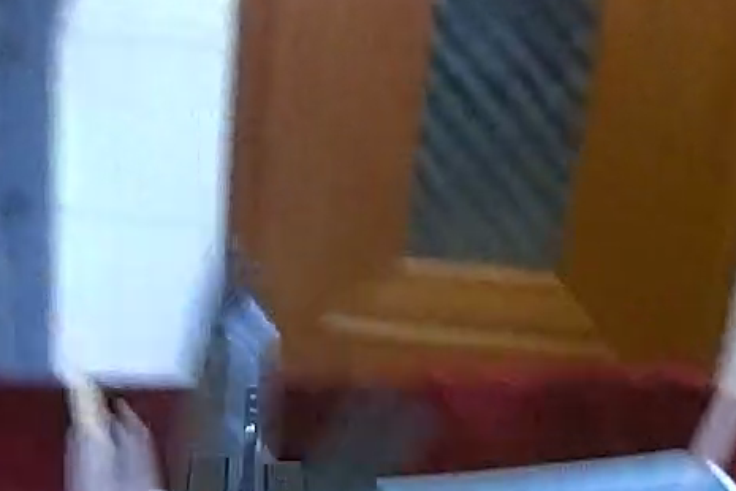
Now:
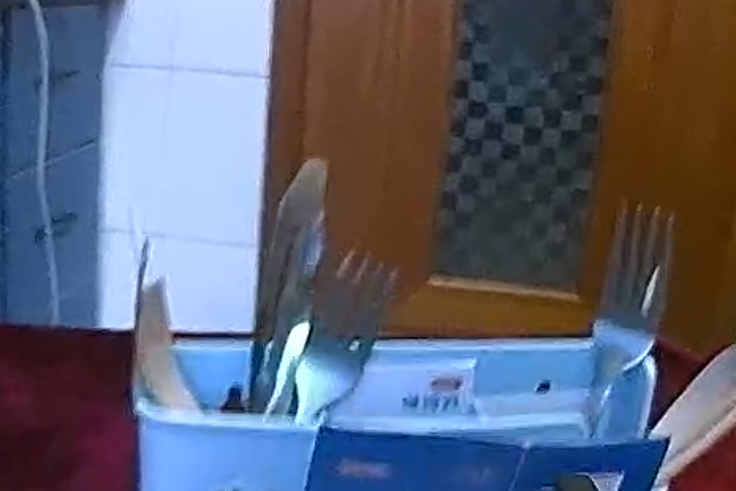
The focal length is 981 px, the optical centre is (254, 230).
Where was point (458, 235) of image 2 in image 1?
[431, 214]
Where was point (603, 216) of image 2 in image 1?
[587, 197]
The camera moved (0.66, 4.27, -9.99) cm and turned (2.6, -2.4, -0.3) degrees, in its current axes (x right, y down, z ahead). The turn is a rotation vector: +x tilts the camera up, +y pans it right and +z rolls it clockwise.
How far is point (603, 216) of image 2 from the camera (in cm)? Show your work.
In image 1: (587, 197)
Lens distortion: too large to triangulate
Depth ≈ 156.5 cm
